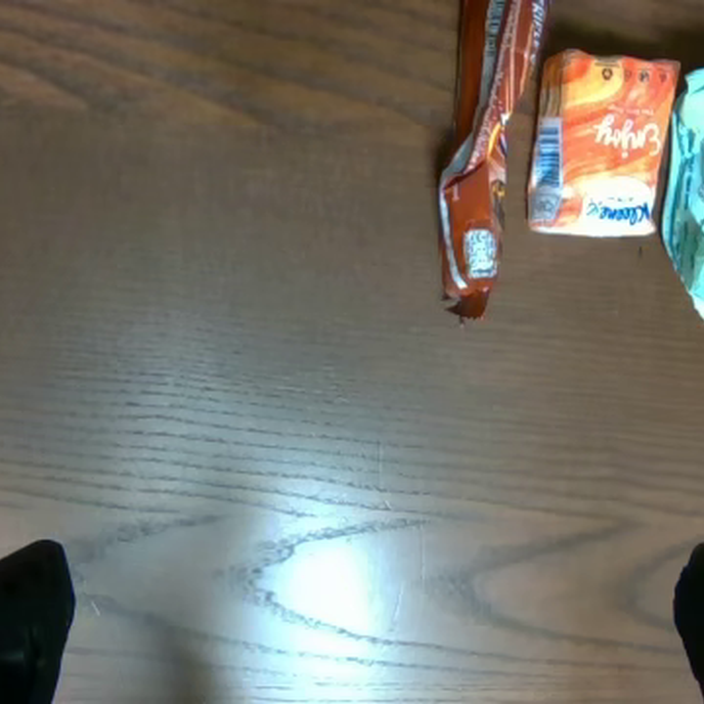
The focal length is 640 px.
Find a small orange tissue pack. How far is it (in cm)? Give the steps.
Pixel: (605, 114)
Edge pixels: (590, 235), (612, 57)
Span in the image = sqrt((612 - 590)**2 + (235 - 57)**2) = 179 px
Actual span ~ 7.2 cm
Depth = focal length * actual span / span in the image = 640 * 7.2 / 179 = 25.7 cm
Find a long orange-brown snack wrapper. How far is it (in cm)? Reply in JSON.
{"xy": [495, 65], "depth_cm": 24.7}
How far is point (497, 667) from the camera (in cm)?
35.2
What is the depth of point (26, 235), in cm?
26.9
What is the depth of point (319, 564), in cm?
32.3
